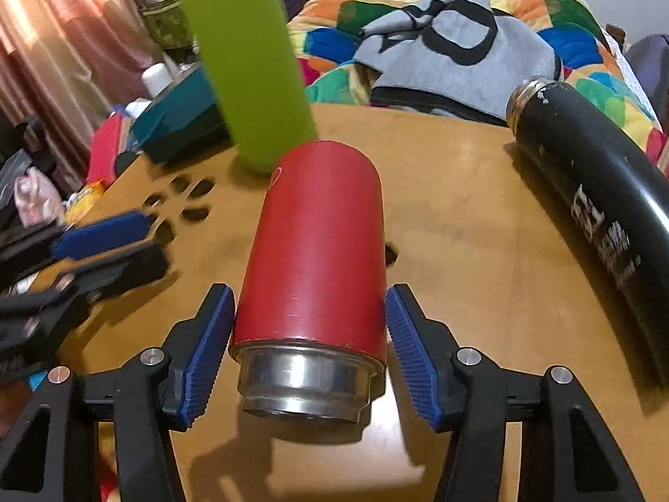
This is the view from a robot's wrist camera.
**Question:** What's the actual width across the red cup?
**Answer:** ~54 mm

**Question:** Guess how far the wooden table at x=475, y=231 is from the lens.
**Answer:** ~175 mm

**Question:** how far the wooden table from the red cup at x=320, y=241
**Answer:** ~108 mm

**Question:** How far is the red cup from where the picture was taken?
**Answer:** ~121 mm

